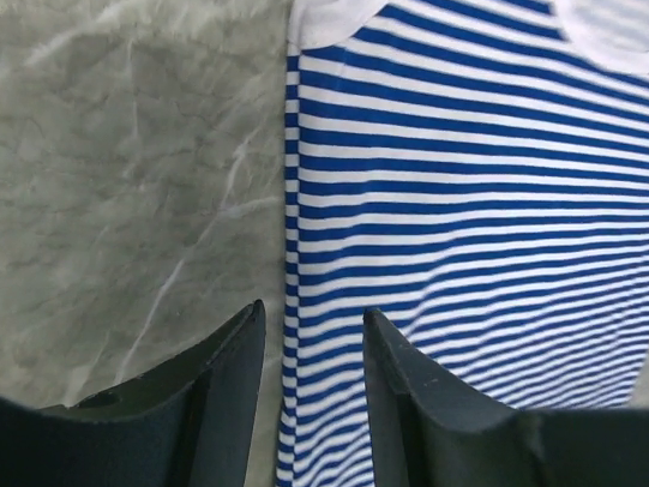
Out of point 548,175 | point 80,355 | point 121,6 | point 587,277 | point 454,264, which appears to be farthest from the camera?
point 587,277

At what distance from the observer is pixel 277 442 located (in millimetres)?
221

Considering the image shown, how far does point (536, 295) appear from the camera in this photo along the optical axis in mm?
299

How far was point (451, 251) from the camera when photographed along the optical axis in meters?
0.242

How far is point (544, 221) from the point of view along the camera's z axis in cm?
27.9

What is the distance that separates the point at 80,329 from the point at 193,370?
0.087 m

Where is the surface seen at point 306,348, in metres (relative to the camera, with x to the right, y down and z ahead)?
(-0.008, 0.047, 0.210)

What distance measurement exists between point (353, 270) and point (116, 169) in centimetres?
10.5

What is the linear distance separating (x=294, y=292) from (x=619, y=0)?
9.37 inches

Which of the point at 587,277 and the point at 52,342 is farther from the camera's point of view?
the point at 587,277

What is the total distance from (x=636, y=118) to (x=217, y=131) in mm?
276

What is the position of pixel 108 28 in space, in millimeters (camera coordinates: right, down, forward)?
(-62, -62, 137)

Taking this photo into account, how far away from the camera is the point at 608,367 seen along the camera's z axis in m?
0.394

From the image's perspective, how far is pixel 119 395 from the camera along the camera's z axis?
0.250 ft

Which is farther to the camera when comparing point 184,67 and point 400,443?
point 184,67

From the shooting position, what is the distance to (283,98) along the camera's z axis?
0.171 meters

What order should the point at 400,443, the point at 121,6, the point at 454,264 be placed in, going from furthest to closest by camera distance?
the point at 454,264 → the point at 121,6 → the point at 400,443

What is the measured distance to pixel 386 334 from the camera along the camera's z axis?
4.57 inches

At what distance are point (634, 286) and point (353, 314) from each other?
0.921ft

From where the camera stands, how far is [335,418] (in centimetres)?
23.3

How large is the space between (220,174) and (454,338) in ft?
0.550

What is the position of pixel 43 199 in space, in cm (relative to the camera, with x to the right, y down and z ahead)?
(-8.4, -1.3, 14.1)

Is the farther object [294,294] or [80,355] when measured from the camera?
[294,294]
